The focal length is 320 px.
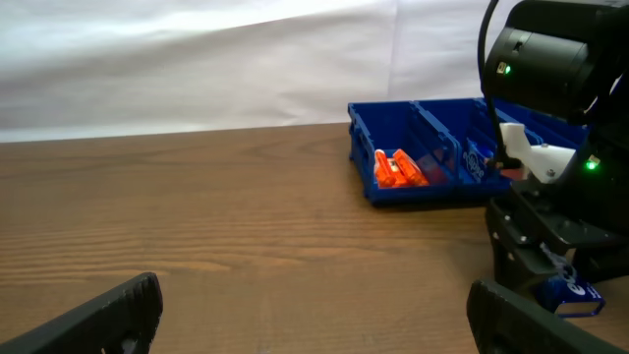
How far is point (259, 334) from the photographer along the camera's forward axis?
0.847ft

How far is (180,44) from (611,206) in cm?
56.8

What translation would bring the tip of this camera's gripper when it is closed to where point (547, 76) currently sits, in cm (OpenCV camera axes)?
(14.4, -9.7, 9.3)

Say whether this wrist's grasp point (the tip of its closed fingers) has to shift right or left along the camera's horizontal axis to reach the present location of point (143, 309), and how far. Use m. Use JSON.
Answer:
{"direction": "left", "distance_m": 0.047}

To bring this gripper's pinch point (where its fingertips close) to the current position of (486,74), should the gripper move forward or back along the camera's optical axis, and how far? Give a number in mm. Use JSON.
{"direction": "forward", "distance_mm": 122}

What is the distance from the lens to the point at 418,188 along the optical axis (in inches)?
14.53

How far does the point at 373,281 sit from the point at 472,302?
220mm

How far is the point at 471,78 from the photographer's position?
0.594 m

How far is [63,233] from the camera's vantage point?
0.369 m

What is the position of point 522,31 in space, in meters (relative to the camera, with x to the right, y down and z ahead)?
(0.136, -0.092, 0.200)

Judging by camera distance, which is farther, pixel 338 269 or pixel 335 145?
pixel 335 145

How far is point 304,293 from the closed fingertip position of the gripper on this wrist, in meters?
0.207

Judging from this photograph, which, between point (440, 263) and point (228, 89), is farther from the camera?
point (228, 89)

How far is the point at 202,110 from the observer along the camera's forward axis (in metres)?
0.584

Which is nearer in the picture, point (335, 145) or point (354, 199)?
point (354, 199)

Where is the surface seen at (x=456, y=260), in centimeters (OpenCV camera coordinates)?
(15.0, 8.3, 32.0)

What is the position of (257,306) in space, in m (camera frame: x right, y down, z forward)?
(-0.044, 0.114, 0.281)

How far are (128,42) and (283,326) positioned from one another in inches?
19.90

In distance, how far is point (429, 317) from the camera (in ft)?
0.877

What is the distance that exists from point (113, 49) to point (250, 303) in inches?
18.86

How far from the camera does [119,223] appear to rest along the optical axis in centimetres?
38.2

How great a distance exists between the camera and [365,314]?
272mm

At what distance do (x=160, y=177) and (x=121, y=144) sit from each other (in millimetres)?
162

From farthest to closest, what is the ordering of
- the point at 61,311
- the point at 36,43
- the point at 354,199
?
the point at 36,43, the point at 354,199, the point at 61,311

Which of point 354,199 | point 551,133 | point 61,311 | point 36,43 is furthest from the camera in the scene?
point 36,43

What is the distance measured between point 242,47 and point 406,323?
472 mm

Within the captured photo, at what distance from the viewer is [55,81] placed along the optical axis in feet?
1.758
